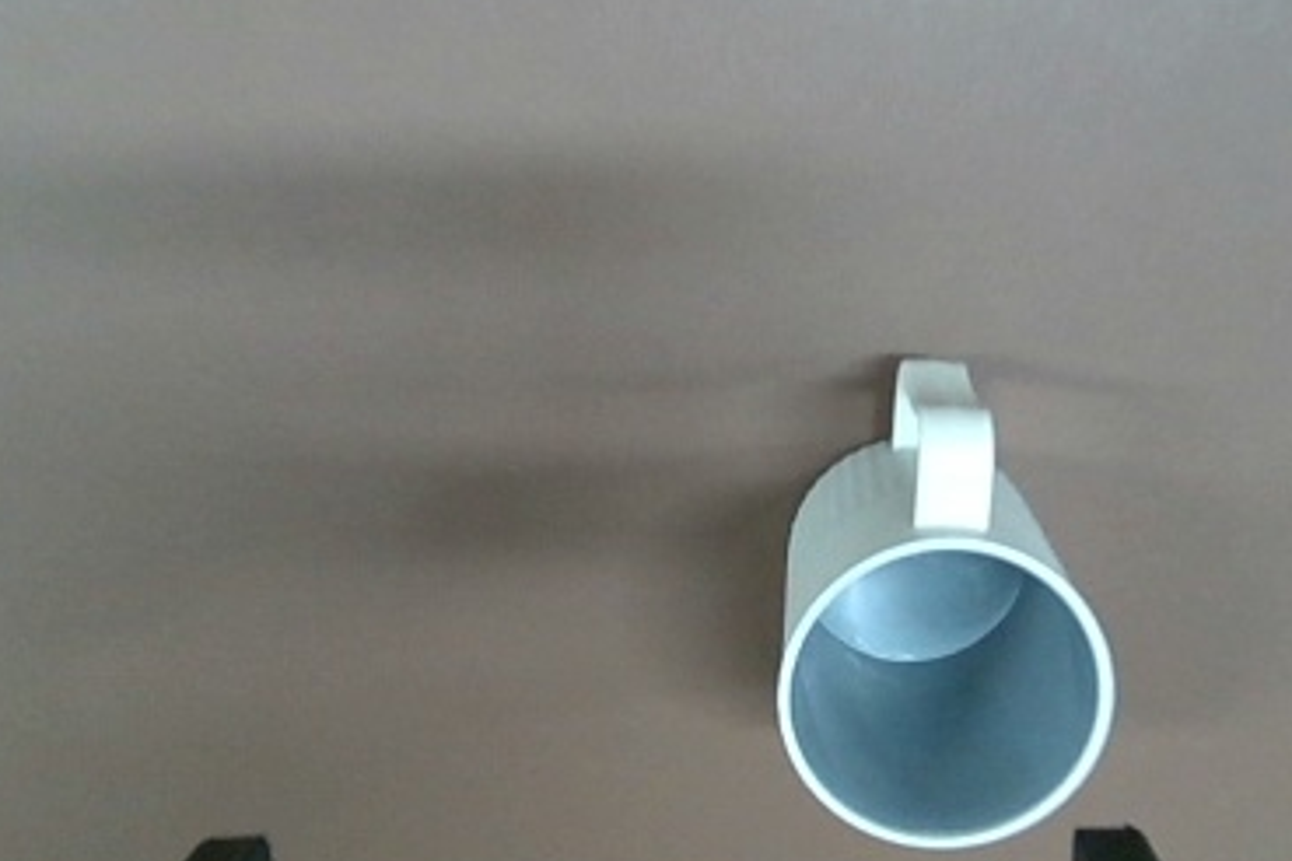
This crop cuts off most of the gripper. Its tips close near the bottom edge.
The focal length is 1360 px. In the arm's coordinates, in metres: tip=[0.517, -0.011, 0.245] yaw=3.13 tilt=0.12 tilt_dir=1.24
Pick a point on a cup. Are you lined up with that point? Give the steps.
Cup: at (950, 687)
Where the gripper would land: (754, 374)
Gap right in the image: about 0.058 m
Gap up in the image: about -0.089 m
Image right, in the arm's axes = (cos(yaw), sin(yaw)) = (cos(3.13), sin(3.13)) = (-1.000, 0.012)
Image up, in the arm's axes = (-sin(yaw), cos(yaw)) = (-0.012, -1.000)
Move = gap right * image right + gap up * image up = 0.058 * (-1.000, 0.012) + (-0.089) * (-0.012, -1.000) = (-0.057, 0.090) m
Goal = tip + move = (0.517, -0.011) + (-0.057, 0.090) = (0.460, 0.079) m
Distance to move = sqrt((-0.057)^2 + 0.090^2) = 0.107 m
Lined up (within 0.02 m)? 0.107 >= 0.02, so no
